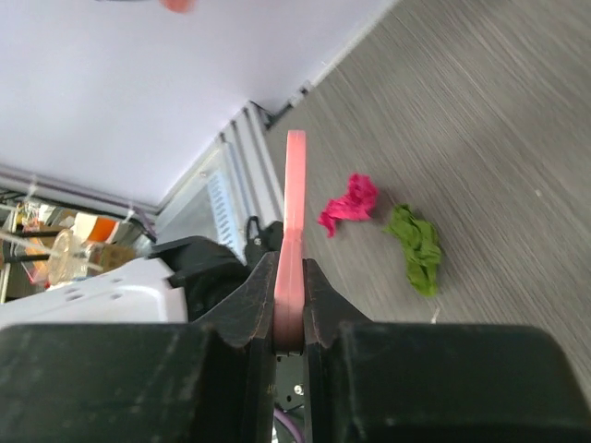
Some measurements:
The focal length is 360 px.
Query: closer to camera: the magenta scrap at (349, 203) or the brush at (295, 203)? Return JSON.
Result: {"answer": "brush"}
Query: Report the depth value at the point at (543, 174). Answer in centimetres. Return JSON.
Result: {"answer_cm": 26.2}
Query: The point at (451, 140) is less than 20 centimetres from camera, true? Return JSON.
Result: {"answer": false}
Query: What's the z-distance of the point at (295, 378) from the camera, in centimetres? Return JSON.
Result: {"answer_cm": 36.6}
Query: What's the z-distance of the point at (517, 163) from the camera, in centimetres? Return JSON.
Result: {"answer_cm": 27.6}
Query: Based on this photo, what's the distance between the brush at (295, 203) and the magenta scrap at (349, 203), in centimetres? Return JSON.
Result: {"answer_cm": 20.0}
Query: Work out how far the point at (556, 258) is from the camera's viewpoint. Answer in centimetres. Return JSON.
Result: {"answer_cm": 24.6}
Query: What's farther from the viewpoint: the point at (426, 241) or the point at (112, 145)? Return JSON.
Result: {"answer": "point at (112, 145)"}
